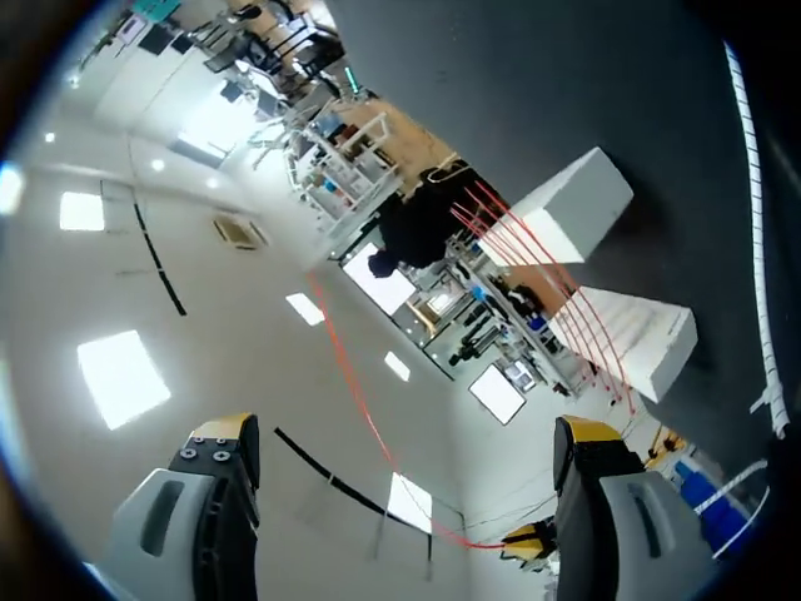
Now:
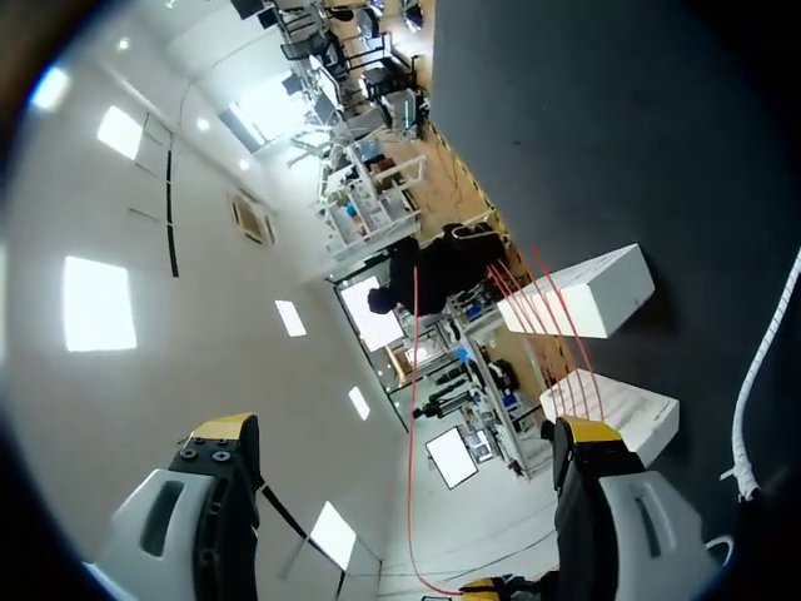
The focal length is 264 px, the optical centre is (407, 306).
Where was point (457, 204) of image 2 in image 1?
[431, 148]
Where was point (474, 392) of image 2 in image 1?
[500, 325]
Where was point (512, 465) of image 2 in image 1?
[556, 387]
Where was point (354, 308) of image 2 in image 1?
[361, 279]
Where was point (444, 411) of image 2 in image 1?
[480, 350]
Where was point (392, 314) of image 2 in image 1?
[398, 273]
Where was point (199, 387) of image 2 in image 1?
[241, 405]
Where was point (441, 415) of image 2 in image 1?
[477, 354]
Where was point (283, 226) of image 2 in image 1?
[269, 224]
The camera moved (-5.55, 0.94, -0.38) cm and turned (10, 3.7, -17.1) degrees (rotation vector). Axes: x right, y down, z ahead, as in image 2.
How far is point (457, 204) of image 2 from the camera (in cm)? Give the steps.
Same point in image 1: (431, 148)
Lens distortion: too large to triangulate
Depth ≈ 273.1 cm
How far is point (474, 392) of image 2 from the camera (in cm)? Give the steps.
Same point in image 1: (500, 325)
Lens distortion: small
With the camera's turn undone = (500, 325) rotated by (-10, -3.7, 17.1) degrees = (468, 396)
Shift in x = 468 - 474 = -6 px, too small to triangulate
Depth ≈ 211.0 cm
